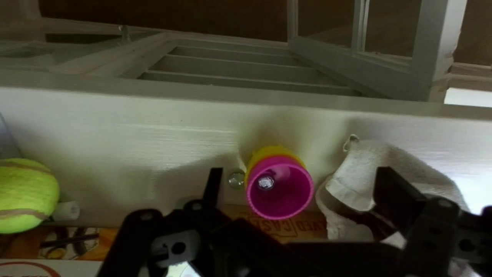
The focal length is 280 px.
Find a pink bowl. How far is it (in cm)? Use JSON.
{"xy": [285, 200], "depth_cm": 25.7}
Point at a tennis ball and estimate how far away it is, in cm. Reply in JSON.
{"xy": [27, 196], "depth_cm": 22.3}
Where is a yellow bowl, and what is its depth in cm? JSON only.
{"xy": [273, 150], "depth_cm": 26.1}
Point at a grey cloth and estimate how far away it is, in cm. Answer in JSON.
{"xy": [399, 158], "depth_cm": 27.0}
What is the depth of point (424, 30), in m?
0.400
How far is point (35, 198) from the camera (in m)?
0.229
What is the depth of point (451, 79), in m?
0.420
